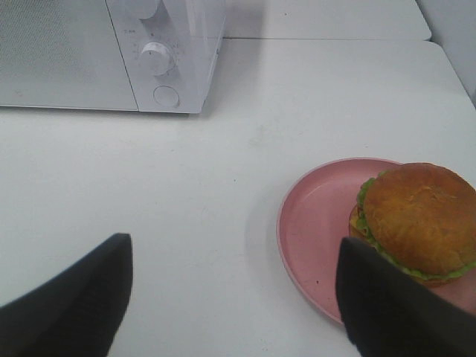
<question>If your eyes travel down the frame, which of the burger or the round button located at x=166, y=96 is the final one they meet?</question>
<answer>The burger.</answer>
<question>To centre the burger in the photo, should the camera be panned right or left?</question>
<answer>Right.</answer>
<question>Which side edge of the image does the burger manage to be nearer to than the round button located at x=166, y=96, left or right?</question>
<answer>Right.</answer>
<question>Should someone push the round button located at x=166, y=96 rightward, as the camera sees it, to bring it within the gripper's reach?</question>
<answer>Yes.</answer>
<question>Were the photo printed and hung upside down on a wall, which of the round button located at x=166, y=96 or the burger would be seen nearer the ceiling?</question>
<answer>The burger.</answer>
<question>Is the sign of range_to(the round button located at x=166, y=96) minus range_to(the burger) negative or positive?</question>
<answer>Positive.</answer>
